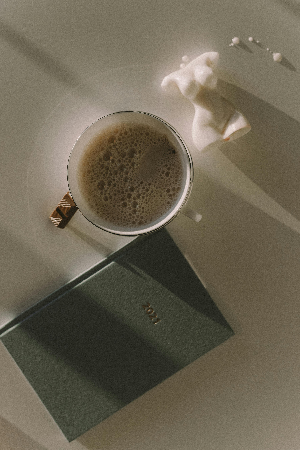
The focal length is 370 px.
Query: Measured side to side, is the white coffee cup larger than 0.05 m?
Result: Yes.
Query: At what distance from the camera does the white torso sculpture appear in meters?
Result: 0.325 m.
